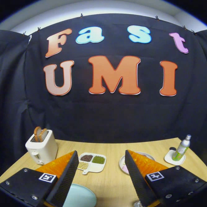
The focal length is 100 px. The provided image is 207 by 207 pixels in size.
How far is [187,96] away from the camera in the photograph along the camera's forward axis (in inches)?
24.93

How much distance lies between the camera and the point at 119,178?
33.6cm

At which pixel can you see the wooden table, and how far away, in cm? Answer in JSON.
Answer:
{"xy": [111, 183], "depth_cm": 30.1}

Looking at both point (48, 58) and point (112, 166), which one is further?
point (48, 58)

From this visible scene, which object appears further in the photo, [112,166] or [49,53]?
[49,53]

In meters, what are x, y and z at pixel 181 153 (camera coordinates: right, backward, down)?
(0.411, -0.347, 0.288)

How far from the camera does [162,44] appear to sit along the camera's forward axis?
0.585 meters

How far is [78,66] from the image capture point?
74.4cm

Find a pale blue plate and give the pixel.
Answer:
(82,199)

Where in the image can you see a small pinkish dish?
[123,164]

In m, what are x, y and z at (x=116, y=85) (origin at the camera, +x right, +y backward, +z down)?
(0.092, -0.713, -0.144)

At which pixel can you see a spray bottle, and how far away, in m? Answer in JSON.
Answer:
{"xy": [182, 148], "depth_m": 0.351}

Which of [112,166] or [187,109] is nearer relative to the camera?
[112,166]

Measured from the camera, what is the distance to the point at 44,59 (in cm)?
79.9

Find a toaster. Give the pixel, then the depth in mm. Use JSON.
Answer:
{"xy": [42, 148], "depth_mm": 375}

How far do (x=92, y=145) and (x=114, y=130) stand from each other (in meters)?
0.237

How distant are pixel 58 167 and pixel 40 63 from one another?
110.0 centimetres

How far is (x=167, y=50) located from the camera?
590 mm

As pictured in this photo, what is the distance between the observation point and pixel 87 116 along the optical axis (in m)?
0.805

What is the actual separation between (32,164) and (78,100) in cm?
63.8

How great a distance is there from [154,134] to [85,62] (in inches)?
34.54

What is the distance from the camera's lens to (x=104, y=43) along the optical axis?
671 millimetres
